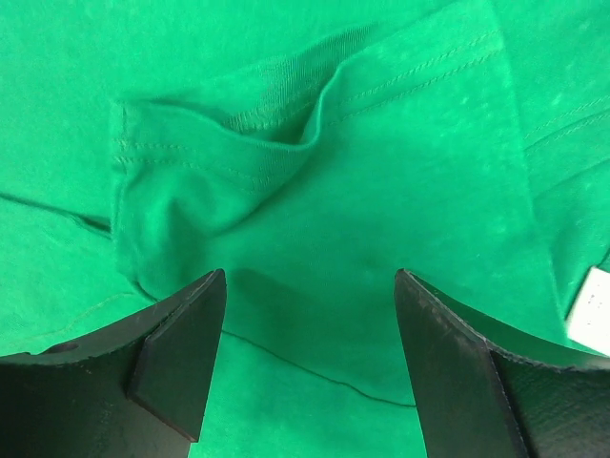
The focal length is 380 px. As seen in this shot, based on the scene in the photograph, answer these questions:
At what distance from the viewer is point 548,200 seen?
0.488ft

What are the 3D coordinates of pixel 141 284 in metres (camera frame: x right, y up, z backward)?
(-0.074, -0.022, -0.162)

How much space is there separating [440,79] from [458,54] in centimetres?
1.0

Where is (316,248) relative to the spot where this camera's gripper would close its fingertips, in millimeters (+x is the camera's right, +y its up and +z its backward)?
(3, 12, -6)

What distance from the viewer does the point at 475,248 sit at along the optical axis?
0.502 feet

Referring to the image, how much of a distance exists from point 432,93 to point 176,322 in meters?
0.119

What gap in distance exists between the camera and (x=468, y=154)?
14.5 centimetres

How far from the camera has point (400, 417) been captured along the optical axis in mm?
174

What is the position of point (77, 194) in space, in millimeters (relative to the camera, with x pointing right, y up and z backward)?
(-102, 18, -161)

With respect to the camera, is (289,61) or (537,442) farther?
(289,61)

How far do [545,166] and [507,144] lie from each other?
0.018m

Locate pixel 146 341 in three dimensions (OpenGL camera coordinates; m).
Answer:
(-0.036, -0.023, -0.081)

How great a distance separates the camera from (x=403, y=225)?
0.151 m

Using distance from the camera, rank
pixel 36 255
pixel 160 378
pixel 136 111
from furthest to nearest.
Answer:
pixel 36 255 > pixel 136 111 > pixel 160 378

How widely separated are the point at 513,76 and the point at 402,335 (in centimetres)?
10.4

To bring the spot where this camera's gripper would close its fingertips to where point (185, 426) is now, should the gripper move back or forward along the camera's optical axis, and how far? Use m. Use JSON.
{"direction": "back", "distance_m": 0.047}

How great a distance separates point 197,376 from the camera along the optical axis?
0.370 feet

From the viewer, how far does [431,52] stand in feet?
0.449

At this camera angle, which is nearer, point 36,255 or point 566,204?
point 566,204

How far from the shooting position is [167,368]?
3.54 inches

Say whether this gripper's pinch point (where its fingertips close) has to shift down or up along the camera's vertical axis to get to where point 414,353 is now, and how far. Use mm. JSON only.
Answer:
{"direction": "down", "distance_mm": 21}

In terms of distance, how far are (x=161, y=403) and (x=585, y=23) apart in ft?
0.592

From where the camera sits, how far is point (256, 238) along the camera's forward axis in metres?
0.156

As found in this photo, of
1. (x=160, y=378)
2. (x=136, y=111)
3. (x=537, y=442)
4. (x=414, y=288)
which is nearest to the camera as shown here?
(x=537, y=442)

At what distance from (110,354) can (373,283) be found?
0.360ft

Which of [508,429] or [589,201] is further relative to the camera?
[589,201]

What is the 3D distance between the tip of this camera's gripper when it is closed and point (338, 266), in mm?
15
